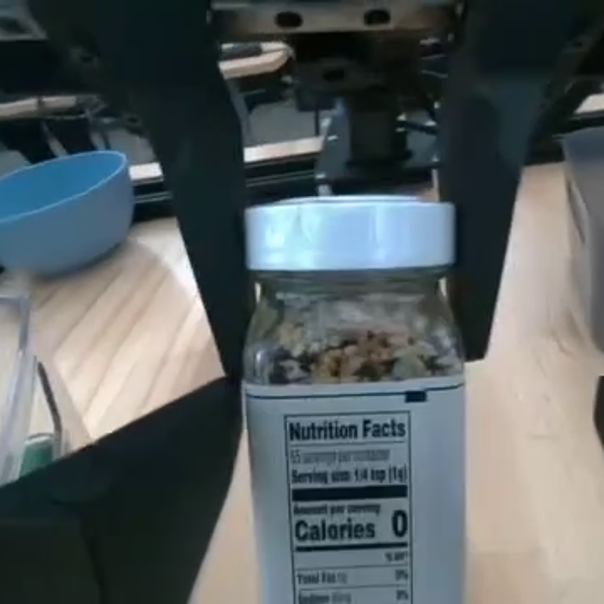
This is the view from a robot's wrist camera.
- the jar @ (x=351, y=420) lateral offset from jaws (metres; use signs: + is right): -0.014
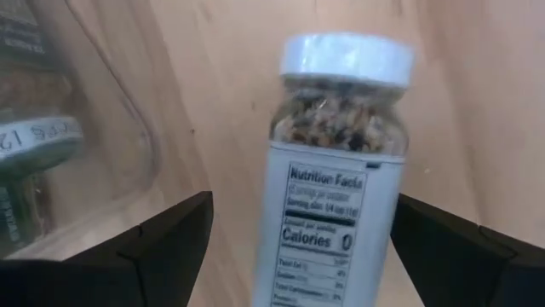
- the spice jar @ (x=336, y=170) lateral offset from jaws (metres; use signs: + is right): +0.007
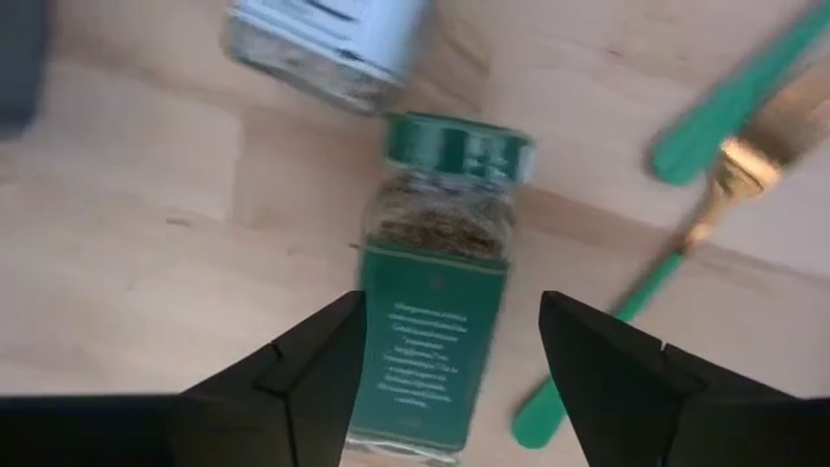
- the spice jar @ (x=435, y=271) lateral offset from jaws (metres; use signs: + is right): -0.006
